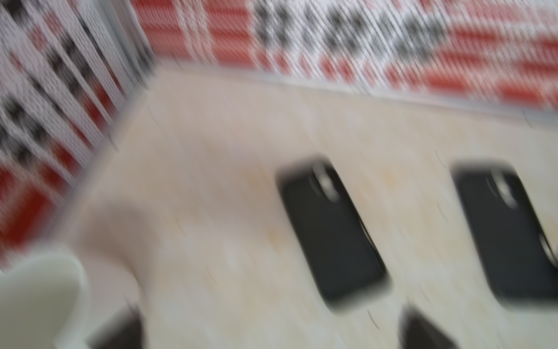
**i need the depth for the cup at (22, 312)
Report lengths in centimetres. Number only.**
21.3

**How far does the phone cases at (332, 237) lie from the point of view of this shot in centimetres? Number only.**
30.4

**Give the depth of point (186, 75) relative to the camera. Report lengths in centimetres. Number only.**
42.7

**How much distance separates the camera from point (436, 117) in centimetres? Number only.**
39.8

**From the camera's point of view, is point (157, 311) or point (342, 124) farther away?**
point (342, 124)

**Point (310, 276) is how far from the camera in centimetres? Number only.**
28.5

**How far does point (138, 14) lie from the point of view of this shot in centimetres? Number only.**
42.5

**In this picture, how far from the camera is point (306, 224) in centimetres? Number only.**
31.1

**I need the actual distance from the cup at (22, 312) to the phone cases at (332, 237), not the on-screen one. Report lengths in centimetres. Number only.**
28.6

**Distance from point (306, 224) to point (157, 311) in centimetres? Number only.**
17.6

